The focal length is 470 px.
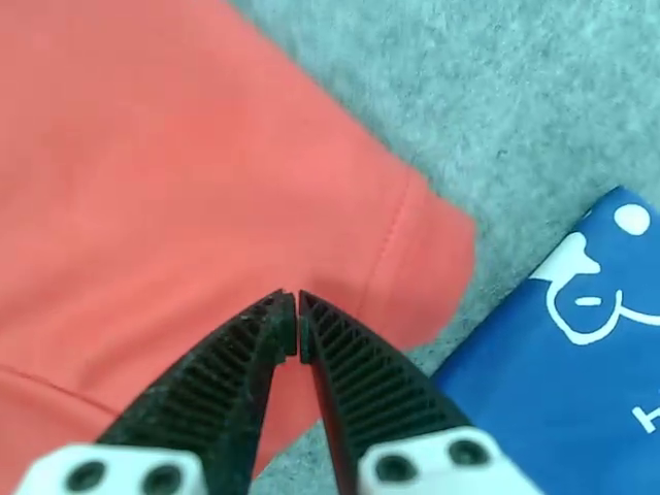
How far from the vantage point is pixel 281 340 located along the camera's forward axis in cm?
12.4

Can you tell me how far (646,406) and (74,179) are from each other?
0.721 feet

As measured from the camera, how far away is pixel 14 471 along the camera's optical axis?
15.3 cm

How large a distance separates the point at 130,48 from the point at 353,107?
68mm

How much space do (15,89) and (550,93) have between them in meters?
0.17

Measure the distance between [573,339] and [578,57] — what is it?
0.320 ft

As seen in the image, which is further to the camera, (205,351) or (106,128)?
(106,128)

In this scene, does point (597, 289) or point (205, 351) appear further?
point (597, 289)

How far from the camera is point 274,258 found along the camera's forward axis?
149 mm

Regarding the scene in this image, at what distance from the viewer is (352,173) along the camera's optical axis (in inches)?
5.77

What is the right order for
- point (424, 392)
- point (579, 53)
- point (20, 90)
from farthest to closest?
1. point (579, 53)
2. point (20, 90)
3. point (424, 392)

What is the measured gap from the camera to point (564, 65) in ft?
0.53

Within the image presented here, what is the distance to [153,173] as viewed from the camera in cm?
14.1

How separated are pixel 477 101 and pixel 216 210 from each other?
0.310 ft

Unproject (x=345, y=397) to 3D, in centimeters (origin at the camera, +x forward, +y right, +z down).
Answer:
(9.3, 0.4, 3.1)

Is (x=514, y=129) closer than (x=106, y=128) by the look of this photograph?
No

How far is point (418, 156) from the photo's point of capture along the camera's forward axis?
0.525ft

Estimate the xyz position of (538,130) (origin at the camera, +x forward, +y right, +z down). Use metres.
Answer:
(0.165, 0.075, -0.039)

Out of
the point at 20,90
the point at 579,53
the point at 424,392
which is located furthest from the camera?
the point at 579,53

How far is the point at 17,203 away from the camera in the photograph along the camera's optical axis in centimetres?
14.0

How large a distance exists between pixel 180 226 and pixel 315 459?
0.11 metres

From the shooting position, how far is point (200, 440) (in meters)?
0.08

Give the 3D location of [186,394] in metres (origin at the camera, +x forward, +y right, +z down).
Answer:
(0.091, -0.027, 0.030)
